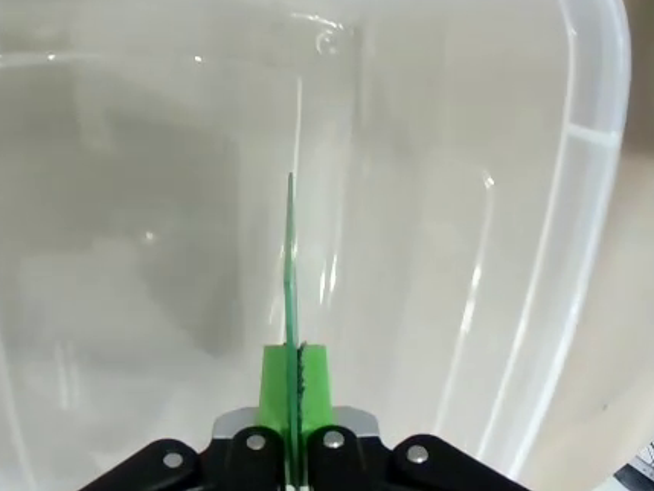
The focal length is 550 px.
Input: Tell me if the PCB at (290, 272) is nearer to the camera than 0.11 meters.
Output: No.
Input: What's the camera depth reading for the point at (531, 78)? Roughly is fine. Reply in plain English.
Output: The camera sees the point at (531, 78) at a depth of 0.26 meters.
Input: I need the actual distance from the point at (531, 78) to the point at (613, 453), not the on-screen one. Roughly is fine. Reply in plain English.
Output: The distance separating the point at (531, 78) and the point at (613, 453) is roughly 0.56 meters.
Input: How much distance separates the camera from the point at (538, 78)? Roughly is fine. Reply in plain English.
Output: The depth at the point at (538, 78) is 0.26 meters.
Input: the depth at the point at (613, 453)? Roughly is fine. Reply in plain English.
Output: The image puts the point at (613, 453) at a depth of 0.61 meters.
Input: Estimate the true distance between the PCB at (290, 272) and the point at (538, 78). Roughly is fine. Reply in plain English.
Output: Measured in 3D, the distance from the PCB at (290, 272) to the point at (538, 78) is 0.17 meters.
